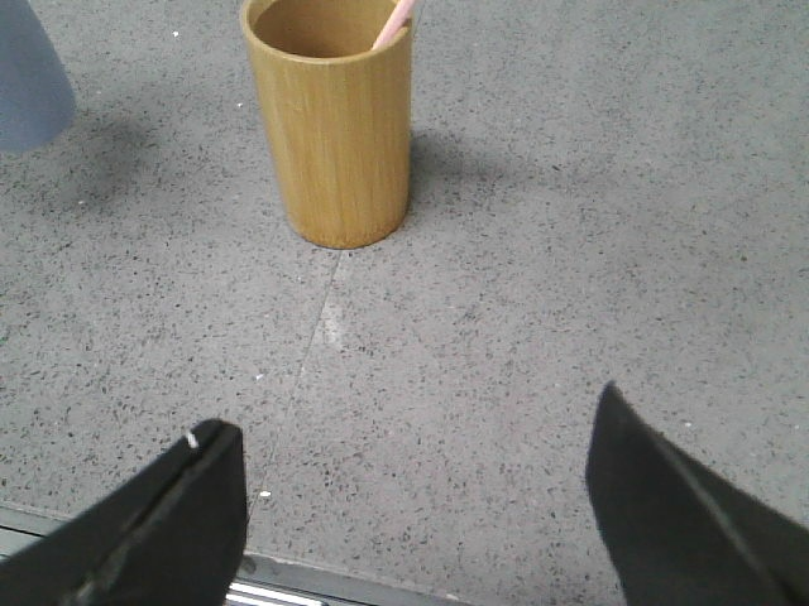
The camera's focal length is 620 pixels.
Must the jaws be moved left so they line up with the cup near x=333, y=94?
yep
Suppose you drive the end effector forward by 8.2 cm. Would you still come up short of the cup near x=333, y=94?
yep
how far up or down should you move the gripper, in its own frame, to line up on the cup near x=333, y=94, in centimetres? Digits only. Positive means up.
5.4
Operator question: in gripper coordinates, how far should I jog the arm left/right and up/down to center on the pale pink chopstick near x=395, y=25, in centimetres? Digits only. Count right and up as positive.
[-0.7, 8.3]
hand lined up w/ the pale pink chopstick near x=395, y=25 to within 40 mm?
nope
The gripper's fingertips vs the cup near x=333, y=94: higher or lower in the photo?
lower
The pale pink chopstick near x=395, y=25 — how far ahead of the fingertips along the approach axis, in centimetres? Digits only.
21.4
